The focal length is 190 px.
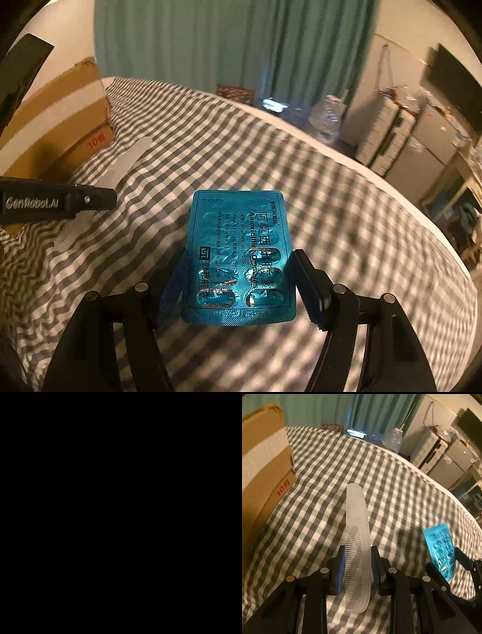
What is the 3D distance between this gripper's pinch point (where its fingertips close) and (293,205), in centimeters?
8.0

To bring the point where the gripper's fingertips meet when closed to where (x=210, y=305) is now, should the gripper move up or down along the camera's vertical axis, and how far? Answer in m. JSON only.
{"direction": "down", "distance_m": 0.022}

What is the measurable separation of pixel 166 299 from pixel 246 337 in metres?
0.079

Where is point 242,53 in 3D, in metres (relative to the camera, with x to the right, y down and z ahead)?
(0.015, -1.291, 1.231)

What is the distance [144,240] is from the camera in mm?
149

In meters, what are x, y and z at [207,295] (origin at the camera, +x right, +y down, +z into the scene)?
(-0.019, 0.053, 0.095)

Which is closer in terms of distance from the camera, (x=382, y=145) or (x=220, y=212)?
(x=220, y=212)

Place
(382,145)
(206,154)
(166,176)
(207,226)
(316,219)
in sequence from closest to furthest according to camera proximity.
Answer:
1. (207,226)
2. (316,219)
3. (166,176)
4. (206,154)
5. (382,145)

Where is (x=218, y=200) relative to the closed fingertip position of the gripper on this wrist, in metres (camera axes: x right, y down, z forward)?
(-0.017, -0.038, 0.004)

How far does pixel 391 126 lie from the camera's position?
88.1 centimetres

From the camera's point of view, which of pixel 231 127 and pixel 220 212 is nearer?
pixel 220 212

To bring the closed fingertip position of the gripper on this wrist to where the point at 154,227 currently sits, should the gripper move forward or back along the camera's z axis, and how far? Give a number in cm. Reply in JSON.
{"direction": "forward", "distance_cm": 2.9}

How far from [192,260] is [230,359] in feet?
0.274

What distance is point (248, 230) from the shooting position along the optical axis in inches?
4.71

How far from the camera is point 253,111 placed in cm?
28.4

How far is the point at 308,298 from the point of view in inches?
3.06

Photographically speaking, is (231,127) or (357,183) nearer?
(357,183)

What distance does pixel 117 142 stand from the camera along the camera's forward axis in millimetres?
236

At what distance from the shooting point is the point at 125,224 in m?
0.157

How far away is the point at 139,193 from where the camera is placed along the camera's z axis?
180mm

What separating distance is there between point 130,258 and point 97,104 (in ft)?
0.742

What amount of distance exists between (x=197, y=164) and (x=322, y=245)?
6.39 inches

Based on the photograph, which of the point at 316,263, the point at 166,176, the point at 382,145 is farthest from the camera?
the point at 382,145

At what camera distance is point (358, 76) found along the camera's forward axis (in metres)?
1.096

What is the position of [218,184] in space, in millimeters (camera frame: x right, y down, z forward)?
(-24, -18, 194)

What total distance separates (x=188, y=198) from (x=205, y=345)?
0.136 m

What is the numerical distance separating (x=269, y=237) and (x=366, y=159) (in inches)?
57.01
